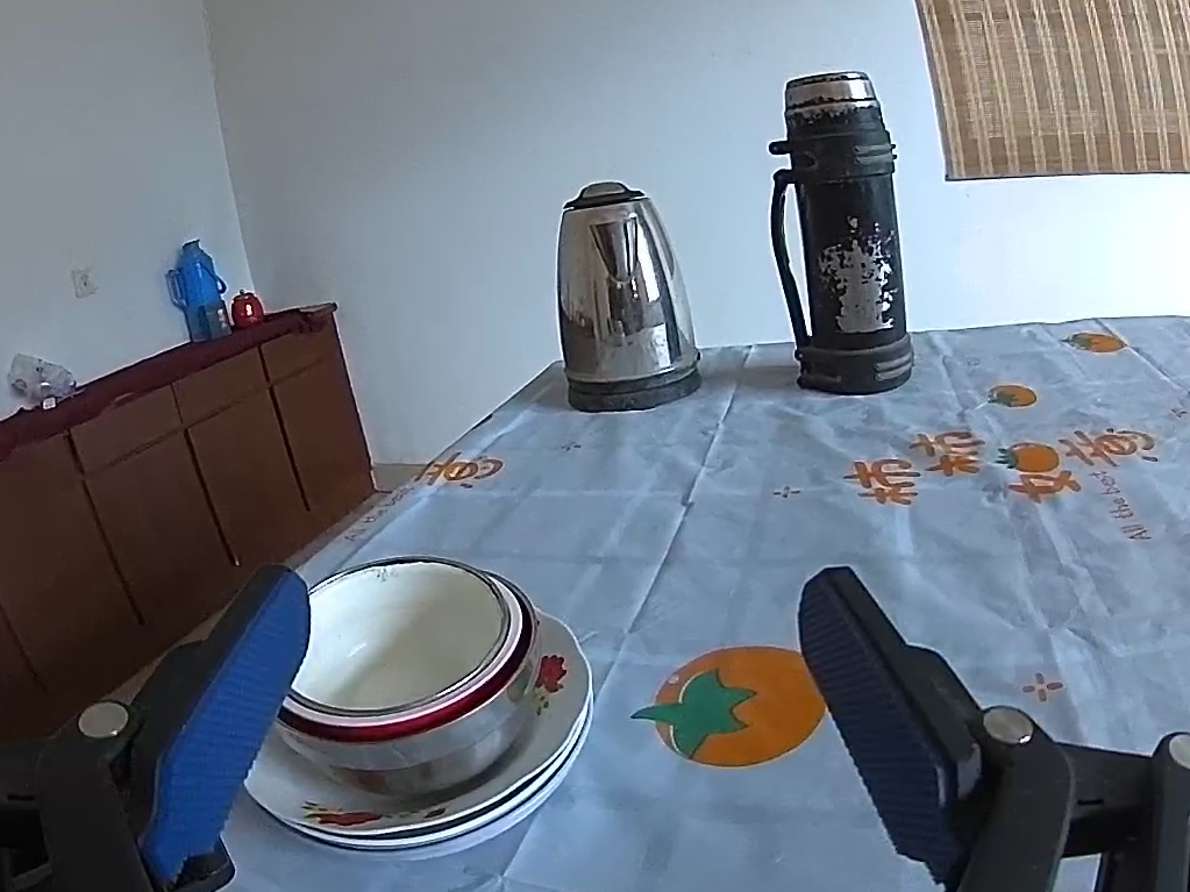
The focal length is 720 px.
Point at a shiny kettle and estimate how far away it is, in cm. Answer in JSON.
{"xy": [624, 315], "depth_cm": 79.3}
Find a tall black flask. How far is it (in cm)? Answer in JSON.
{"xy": [836, 147], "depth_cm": 64.3}
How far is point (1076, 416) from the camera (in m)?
0.528
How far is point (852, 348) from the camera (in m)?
0.698
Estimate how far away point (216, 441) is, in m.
2.128
